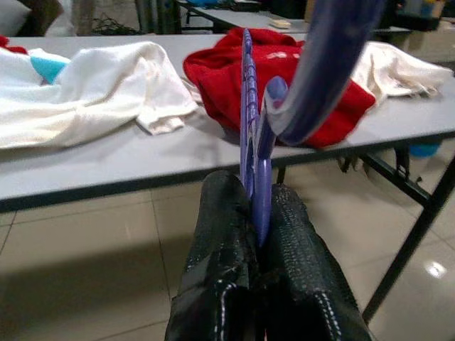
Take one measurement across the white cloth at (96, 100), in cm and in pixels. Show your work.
Real size ≈ 10.1 cm
Endpoints: (94, 48), (99, 136)
Size in the image = sqrt((99 - 94)^2 + (136 - 48)^2) = 88 px
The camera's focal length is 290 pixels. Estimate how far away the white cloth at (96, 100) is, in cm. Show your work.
Distance from the camera = focal length * real size / size in the image = 290 * 10.1 / 88 = 33.3 cm
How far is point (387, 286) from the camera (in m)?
0.78
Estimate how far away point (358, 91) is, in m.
0.32
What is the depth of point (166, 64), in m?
0.38
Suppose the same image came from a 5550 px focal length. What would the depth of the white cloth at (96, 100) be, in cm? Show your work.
Distance from the camera = focal length * real size / size in the image = 5550 * 10.1 / 88 = 637.0 cm
